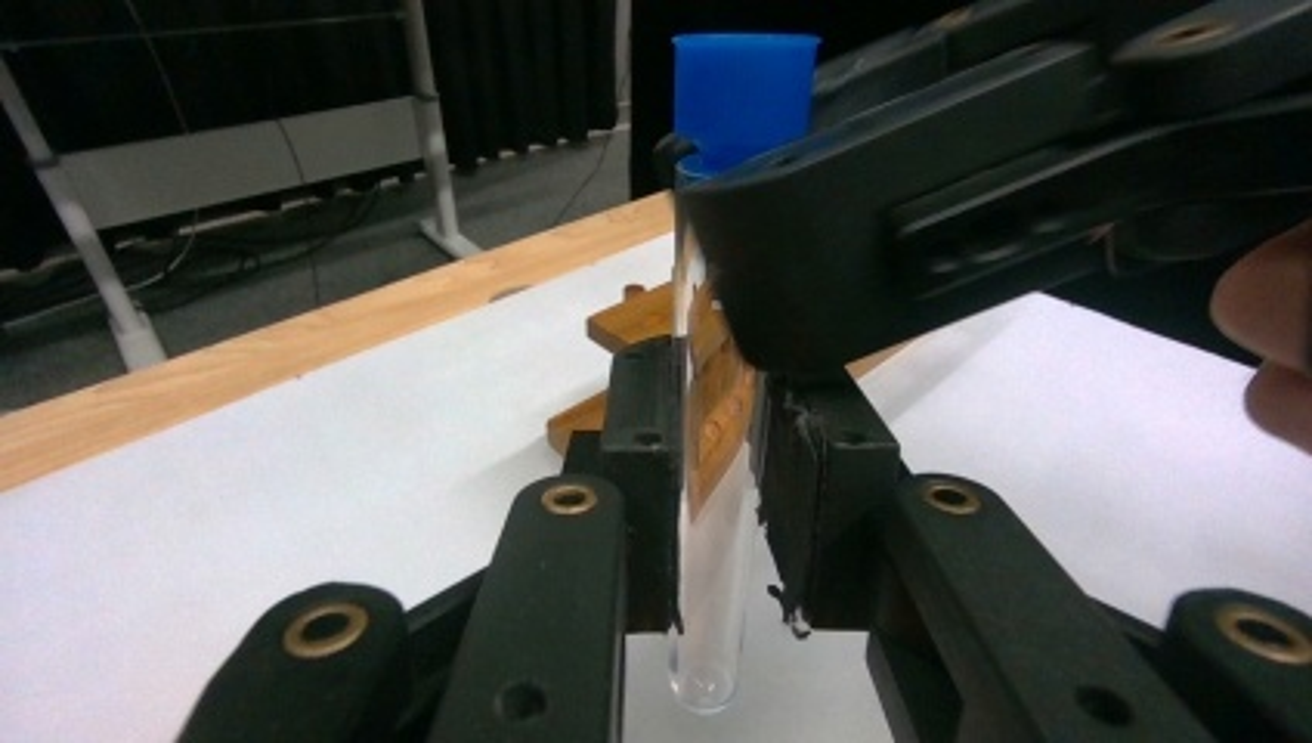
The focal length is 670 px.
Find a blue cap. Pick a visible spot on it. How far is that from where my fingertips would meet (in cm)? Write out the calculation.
Where the fingertips would meet: pixel (713, 417), depth: about 11.4 cm
Blue cap: pixel (744, 72), depth: about 6.7 cm
Forward = object depth - fingertip depth = 6.7 - 11.4 = -4.7 cm
Right of the fingertips: about -0.1 cm
Down from the fingertips: about -3.7 cm
Distance = sqrt(forward^2 + right^2 + down^2) = sqrt((-4.7)^2 + (-0.1)^2 + (-3.7)^2) = 6.0 cm
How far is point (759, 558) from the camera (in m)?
0.27
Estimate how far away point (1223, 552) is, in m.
0.28
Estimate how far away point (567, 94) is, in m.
2.49
